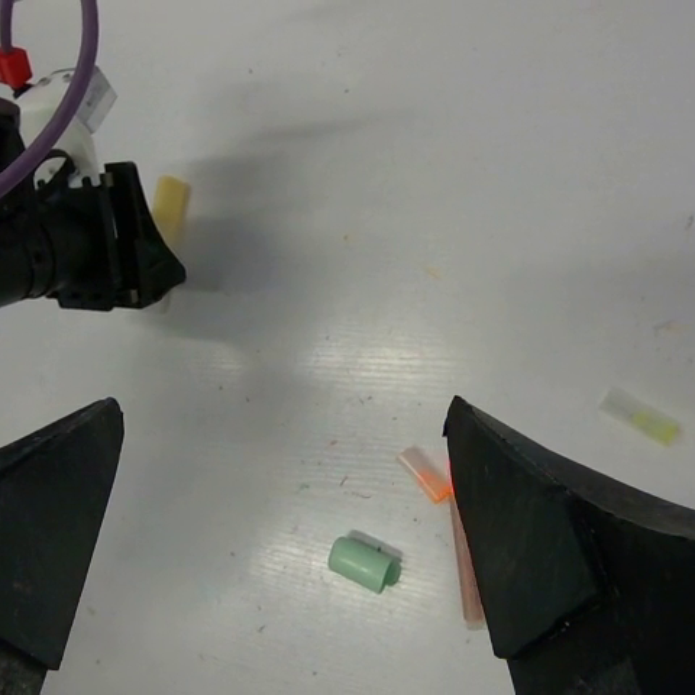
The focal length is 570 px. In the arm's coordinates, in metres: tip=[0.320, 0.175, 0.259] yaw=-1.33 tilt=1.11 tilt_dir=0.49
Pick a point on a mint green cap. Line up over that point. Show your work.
Mint green cap: pixel (358, 561)
Going straight down, the gripper lands at: (468, 433)
Offset right in the picture ≈ -0.071 m
Offset up in the picture ≈ -0.083 m
Picture right, in the arm's axes = (cos(yaw), sin(yaw)) = (cos(-1.33), sin(-1.33)) = (0.238, -0.971)
Picture up, in the arm's axes = (-sin(yaw), cos(yaw)) = (0.971, 0.238)
Move = offset right × picture right + offset up × picture up = -0.071 × (0.238, -0.971) + (-0.083) × (0.971, 0.238) = (-0.097, 0.049) m
New position = tip + move = (0.320, 0.175) + (-0.097, 0.049) = (0.223, 0.224) m
Distance to move = √((-0.097)² + 0.049²) = 0.109 m
Already lined up (within 0.02 m)? 0.109 ≥ 0.02, so no
